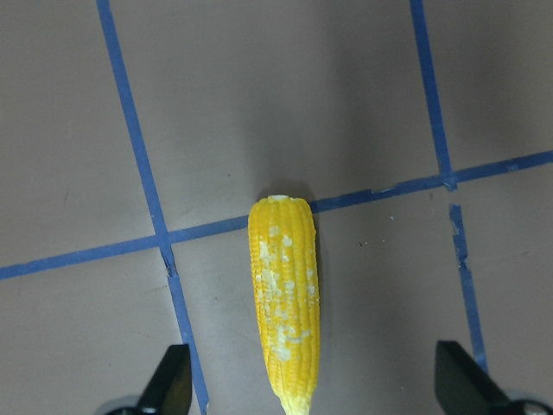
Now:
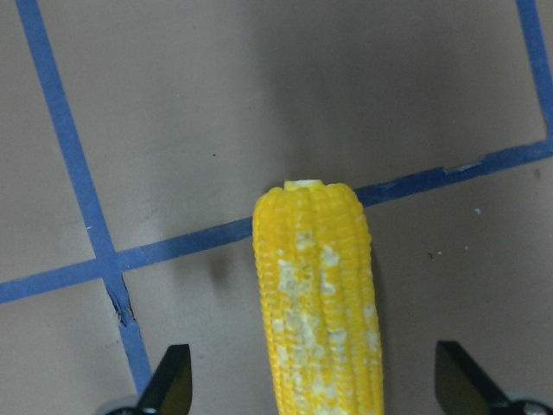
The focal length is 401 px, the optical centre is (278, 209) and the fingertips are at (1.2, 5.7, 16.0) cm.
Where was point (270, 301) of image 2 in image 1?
[254, 264]
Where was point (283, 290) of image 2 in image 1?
[262, 258]
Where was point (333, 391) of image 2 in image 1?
[286, 315]
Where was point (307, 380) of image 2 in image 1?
[272, 309]
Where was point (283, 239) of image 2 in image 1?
[262, 230]
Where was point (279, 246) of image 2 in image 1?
[260, 234]
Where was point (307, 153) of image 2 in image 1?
[285, 176]
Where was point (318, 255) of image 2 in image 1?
[280, 240]
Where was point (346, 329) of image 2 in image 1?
[294, 282]
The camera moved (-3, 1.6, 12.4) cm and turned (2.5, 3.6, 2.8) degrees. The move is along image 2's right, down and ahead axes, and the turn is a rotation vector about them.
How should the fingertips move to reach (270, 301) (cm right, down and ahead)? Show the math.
Match in image 1: (254, 264)
Lens distortion: small
Corrected for the turn = (254, 264) rotated by (-2.5, -3.6, -2.8) degrees = (232, 284)
Parallax in x = 232 - 270 = -38 px
Pixels from centre = 232 - 278 = -46 px
Depth = (focal length * move right - pixels from centre * move ahead) / parallax = (401 * (-3) - (-46) * 12.4) / (-38) = (-1203 - (-570.4)) / (-38) = -632.6 / (-38) = 16.6 cm
Right of the camera = (x - centre x) * depth / focal length = (270 - 278) * 16.6 / 401 = -0.3 cm
Down from the camera = (y - centre y) * depth / focal length = (301 - 209) * 16.6 / 401 = 3.8 cm
Offset = (right, down, depth) - fingertips = (-0.3, 3.8, 16.6) - (1.2, 5.7, 16.0) = (-1.5, -1.9, 0.6) cm
Between the fingers? no
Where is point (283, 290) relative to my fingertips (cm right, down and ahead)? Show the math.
Match in image 1: (262, 258)
Lens distortion: small
Corrected for the turn = (262, 258) rotated by (-2.5, -3.6, -2.8) degrees = (239, 277)
Parallax in x = 239 - 283 = -44 px
Pixels from centre = 239 - 278 = -39 px
Depth = (focal length * move right - pixels from centre * move ahead) / parallax = (401 * (-3) - (-39) * 12.4) / (-44) = (-1203 - (-483.6)) / (-44) = -719.4 / (-44) = 16.3 cm
Right of the camera = (x - centre x) * depth / focal length = (283 - 278) * 16.3 / 401 = 0.2 cm
Down from the camera = (y - centre y) * depth / focal length = (290 - 209) * 16.3 / 401 = 3.3 cm
Offset = (right, down, depth) - fingertips = (0.2, 3.3, 16.3) - (1.2, 5.7, 16.0) = (-1.0, -2.4, 0.3) cm
Between the fingers? no
